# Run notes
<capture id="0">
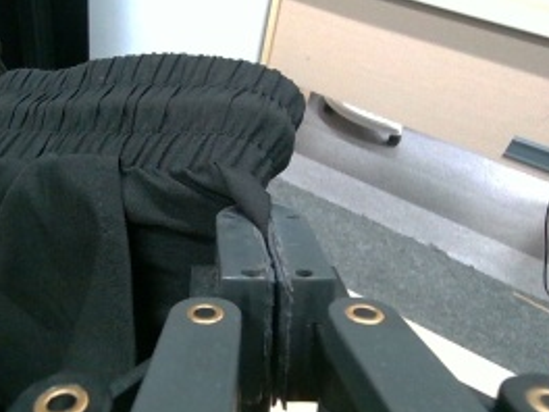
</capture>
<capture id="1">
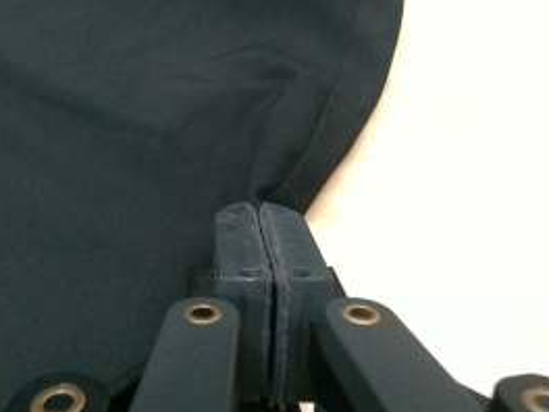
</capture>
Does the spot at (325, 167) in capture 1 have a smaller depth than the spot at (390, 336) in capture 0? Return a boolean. False
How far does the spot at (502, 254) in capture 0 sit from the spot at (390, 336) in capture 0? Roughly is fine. 1.6 metres
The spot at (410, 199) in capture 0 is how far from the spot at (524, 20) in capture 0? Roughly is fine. 0.7 metres
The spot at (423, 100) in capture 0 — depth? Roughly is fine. 1.4 metres
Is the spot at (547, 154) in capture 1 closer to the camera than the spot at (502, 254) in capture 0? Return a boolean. True
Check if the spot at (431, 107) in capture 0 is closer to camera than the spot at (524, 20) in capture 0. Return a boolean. False
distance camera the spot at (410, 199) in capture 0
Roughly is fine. 1.7 metres
